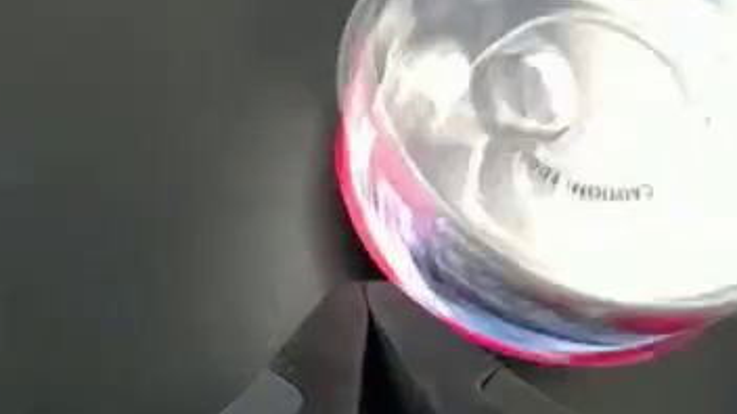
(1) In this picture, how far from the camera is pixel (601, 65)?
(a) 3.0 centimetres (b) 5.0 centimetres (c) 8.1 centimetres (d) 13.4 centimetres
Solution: (d)
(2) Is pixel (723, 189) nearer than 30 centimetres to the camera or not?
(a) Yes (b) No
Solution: (a)
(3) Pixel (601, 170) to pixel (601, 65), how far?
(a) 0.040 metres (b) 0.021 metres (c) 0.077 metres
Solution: (b)
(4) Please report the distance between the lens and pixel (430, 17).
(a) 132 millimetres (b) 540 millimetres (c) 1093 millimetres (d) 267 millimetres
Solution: (a)
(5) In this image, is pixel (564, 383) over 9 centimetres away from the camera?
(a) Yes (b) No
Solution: (a)
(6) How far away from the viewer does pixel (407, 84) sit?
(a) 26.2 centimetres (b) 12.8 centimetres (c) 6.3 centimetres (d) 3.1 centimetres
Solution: (b)
